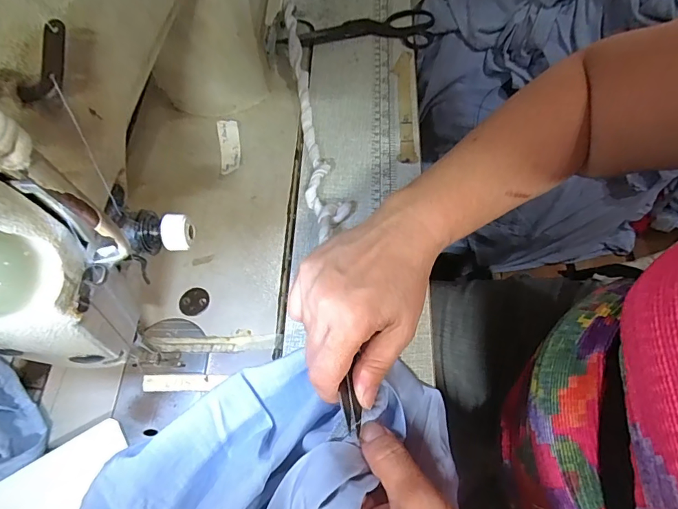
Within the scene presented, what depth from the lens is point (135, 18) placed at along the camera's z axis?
0.235 metres

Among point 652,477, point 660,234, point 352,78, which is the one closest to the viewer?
point 652,477

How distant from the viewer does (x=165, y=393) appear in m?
0.313

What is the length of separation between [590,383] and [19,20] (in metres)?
0.377

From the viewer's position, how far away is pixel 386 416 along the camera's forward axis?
10.40 inches

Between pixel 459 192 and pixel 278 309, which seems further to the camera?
pixel 278 309

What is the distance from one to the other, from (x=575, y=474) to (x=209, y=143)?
42.4 centimetres

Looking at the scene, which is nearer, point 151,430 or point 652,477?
point 652,477

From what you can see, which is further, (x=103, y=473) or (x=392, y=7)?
(x=392, y=7)

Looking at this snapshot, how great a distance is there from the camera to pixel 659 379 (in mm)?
219

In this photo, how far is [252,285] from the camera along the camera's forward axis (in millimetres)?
353

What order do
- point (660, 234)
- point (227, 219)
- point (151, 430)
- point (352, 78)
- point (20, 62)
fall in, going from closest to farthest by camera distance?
point (20, 62) → point (151, 430) → point (227, 219) → point (352, 78) → point (660, 234)

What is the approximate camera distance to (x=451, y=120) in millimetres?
573

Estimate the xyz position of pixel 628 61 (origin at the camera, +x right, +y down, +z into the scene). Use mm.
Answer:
(193, -127, 289)

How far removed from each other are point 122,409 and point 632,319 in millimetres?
347

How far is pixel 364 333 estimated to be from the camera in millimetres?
238

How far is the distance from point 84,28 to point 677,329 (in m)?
0.322

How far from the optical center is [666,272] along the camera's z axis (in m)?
0.239

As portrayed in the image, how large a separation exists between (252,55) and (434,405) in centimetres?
35.8

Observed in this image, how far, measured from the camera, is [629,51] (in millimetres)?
293

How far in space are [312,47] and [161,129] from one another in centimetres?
19.0

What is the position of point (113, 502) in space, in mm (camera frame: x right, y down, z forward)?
(-130, 143, 240)

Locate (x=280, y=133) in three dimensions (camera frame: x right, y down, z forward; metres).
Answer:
(-0.058, -0.119, 0.439)
